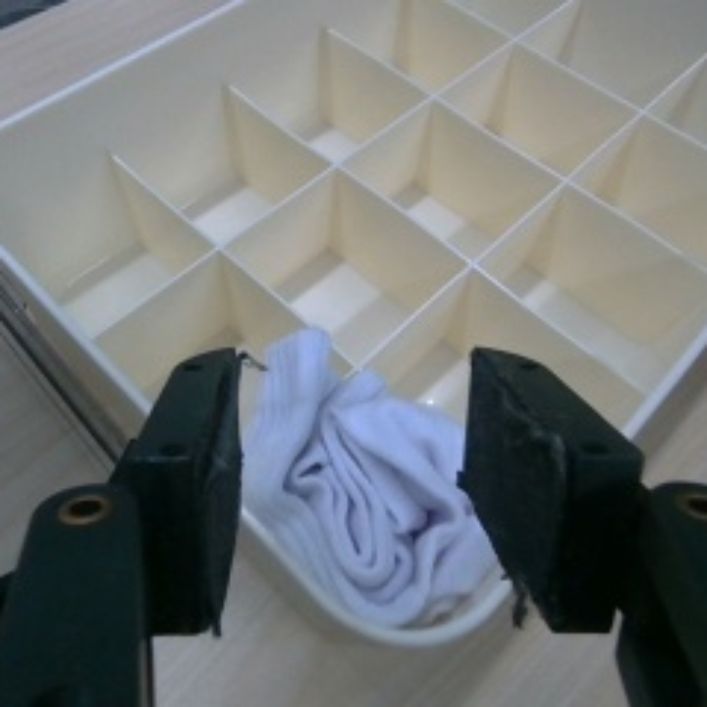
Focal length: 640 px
Q: What's the distance to the cream divided box at (434, 178) from the camera position (mm)? No need to be exact.
A: 278 mm.
Q: Please estimate the real-world length of the white cloth at (352, 452), taking its longest visible dimension. (Unit: mm) No need to be exact.
A: 72 mm.
Q: How wide is the white cloth at (352, 452) from the gripper's point of view (mm)? No need to be exact.
A: 50 mm.
Q: What is the true 3D distance from the white cloth at (352, 452) to the cream divided box at (434, 178) (mm)? No need to be exact.
A: 164 mm.
